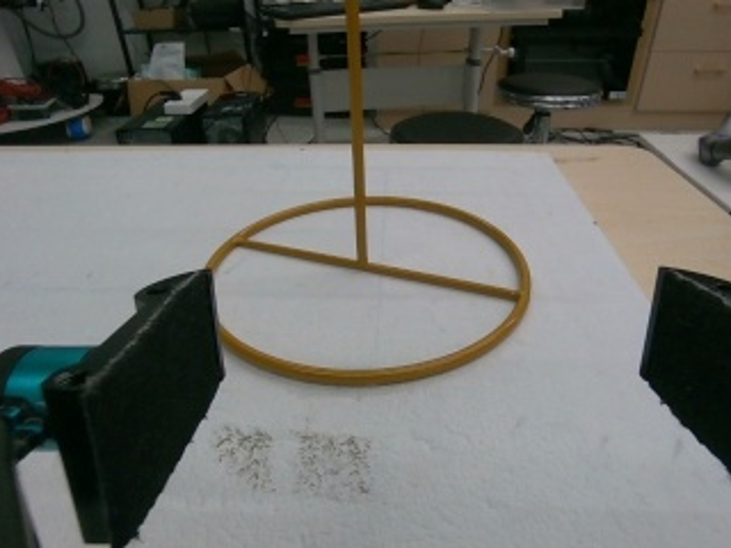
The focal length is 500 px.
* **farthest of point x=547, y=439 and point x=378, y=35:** Point x=378, y=35.
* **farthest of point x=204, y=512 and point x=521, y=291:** Point x=521, y=291.
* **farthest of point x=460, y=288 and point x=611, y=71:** Point x=611, y=71.
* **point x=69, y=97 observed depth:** 264cm.
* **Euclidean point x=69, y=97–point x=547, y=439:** 312cm.
